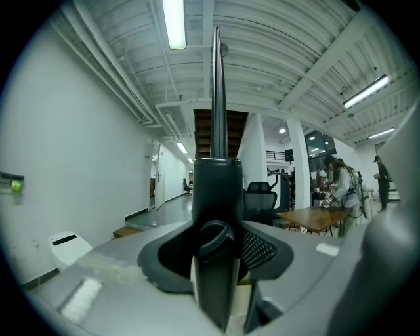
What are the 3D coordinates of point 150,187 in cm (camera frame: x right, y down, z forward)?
(-200.8, 61.5, 292.5)

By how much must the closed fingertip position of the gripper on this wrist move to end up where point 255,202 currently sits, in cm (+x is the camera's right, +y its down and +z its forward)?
(60.8, 41.4, 118.0)

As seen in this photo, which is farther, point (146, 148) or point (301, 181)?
point (146, 148)

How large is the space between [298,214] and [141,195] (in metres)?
3.099

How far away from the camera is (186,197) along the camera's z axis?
4.098 metres

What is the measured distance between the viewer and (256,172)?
1.912 meters

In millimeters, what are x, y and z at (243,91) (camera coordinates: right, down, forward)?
(589, -1467, 1537)

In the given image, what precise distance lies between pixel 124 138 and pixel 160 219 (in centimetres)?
190.9

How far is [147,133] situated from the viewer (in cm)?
234.2

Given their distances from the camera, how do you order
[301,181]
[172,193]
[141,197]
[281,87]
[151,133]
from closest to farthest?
[281,87], [301,181], [141,197], [151,133], [172,193]

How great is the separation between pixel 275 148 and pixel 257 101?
8.037 feet

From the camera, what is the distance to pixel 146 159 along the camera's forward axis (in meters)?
2.404

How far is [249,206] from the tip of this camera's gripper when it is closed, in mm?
1394

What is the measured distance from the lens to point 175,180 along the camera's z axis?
375.5 centimetres

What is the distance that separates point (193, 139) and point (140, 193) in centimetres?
226.1

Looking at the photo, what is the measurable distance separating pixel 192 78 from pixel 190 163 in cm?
301.9

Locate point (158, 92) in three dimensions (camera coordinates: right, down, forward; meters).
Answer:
(-1.055, -1.518, 1.533)

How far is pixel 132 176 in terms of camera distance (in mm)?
1884

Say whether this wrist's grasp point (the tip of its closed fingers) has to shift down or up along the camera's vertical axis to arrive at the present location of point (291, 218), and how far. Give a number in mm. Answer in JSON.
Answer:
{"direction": "down", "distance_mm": 466}

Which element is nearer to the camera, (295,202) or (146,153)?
(295,202)

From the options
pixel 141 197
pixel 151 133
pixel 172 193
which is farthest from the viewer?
pixel 172 193

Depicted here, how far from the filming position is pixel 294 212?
1.017 meters

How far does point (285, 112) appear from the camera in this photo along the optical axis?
5.372ft

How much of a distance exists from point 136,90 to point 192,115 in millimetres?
1195

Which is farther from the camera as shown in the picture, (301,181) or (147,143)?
(147,143)

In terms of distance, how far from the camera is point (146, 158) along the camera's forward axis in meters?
2.432

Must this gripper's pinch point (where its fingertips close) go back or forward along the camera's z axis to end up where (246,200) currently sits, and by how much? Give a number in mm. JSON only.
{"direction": "forward", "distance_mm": 1235}
